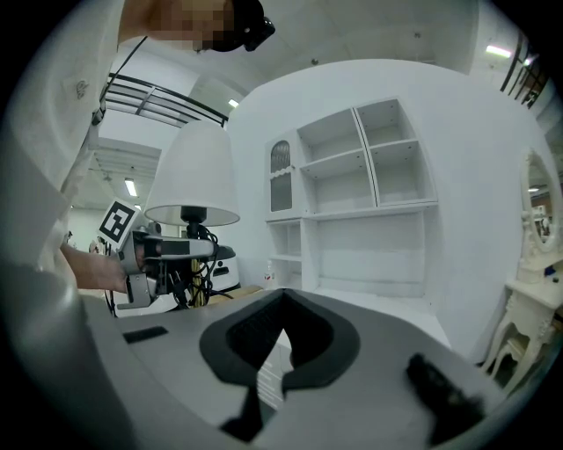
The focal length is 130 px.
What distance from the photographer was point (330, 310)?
0.068 meters

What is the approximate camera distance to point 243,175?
5.289ft

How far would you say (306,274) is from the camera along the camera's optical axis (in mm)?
790

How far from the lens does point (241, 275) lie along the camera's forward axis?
4.895 feet

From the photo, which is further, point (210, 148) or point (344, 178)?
point (344, 178)

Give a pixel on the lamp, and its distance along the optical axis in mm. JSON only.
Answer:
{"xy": [192, 180], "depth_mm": 151}

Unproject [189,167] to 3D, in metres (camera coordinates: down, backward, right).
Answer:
(-0.077, -0.152, -0.127)

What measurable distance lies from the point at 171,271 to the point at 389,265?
99.0cm

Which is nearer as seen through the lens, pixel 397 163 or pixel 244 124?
pixel 397 163

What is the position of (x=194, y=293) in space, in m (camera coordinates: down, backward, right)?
(0.111, -0.177, -0.141)

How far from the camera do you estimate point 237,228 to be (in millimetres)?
1603

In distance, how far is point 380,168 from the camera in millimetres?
717

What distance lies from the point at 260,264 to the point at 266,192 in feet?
2.420

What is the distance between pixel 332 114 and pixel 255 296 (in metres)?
1.012

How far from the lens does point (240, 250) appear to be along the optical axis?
1526 millimetres

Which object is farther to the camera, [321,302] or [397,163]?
[397,163]

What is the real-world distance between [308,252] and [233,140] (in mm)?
2150

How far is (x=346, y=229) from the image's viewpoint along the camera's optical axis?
33.64 inches
